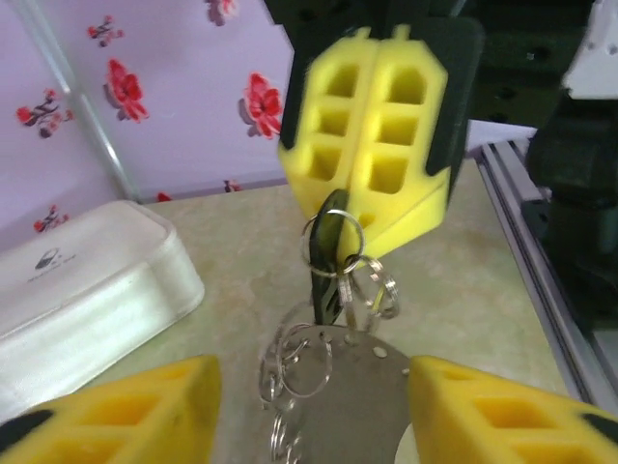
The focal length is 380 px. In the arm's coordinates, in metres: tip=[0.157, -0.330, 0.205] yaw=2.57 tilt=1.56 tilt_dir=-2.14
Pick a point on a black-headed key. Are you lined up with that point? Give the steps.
Black-headed key: at (324, 253)
Where the gripper would land if lowered vertically: below the picture
Gap right in the picture: about 0.007 m
Gap up in the picture: about 0.021 m
Picture right, in the arm's axes = (cos(yaw), sin(yaw)) = (cos(2.57), sin(2.57)) = (-0.841, 0.541)
Picture up, in the arm's axes = (-sin(yaw), cos(yaw)) = (-0.541, -0.841)
Move = gap right * picture right + gap up * picture up = 0.007 * (-0.841, 0.541) + 0.021 * (-0.541, -0.841) = (-0.017, -0.014) m
Goal = tip + move = (0.157, -0.330) + (-0.017, -0.014) = (0.140, -0.344) m
Distance to move = sqrt((-0.017)^2 + (-0.014)^2) = 0.022 m
Lined up (within 0.02 m)? 0.022 >= 0.02, so no
